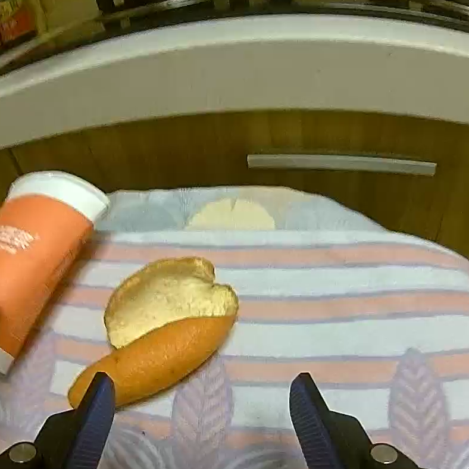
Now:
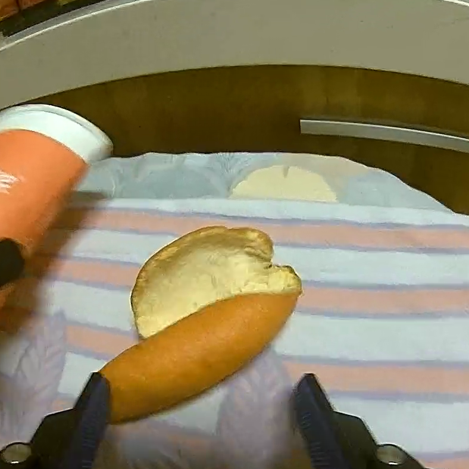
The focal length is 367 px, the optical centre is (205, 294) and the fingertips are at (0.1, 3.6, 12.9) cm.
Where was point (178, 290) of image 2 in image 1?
[141, 308]
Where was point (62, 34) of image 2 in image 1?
[45, 87]
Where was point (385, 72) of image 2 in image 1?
[326, 111]
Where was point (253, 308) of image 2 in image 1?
[202, 321]
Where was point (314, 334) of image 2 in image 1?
[252, 338]
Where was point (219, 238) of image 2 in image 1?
[171, 267]
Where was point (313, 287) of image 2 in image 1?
[253, 301]
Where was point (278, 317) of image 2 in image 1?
[221, 327]
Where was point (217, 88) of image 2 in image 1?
[177, 132]
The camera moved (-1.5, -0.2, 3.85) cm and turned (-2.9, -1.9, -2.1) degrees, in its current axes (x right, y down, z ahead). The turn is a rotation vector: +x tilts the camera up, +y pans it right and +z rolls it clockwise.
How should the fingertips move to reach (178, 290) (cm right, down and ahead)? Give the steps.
Match in image 1: (141, 308)
Lens distortion: small
Without the rotation = (141, 308) rotated by (2.9, 1.9, 2.1) degrees = (153, 287)
Disparity in x = 153 - 178 = -25 px
Pixels from centre = 153 - 205 = -52 px
Depth = (focal length · move right - pixels from centre · move ahead) / disparity = (367 · (-1.5) - (-52) · 3.85) / (-25) = (-550.5 - (-200.2)) / (-25) = -350.3 / (-25) = 14.0 cm
Right of the camera = (x - centre x) · depth / focal length = (178 - 205) · 14.0 / 367 = -1.0 cm
Down from the camera = (y - centre y) · depth / focal length = (290 - 294) · 14.0 / 367 = -0.2 cm
From the fingertips = (right, down, depth) - fingertips = (-1.0, -0.2, 14.0) - (0.1, 3.6, 12.9) = (-1.1, -3.8, 1.1) cm
Between the fingers? no
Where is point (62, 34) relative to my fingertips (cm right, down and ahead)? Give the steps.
Match in image 1: (45, 87)
Lens distortion: too large to triangulate
Depth ≈ 17.9 cm
Right of the camera ≈ -9.2 cm
Down from the camera ≈ -16.8 cm
From the fingertips = (right, down, depth) - fingertips = (-9.2, -16.8, 17.9) - (0.1, 3.6, 12.9) = (-9.3, -20.4, 5.0) cm
Between the fingers? no
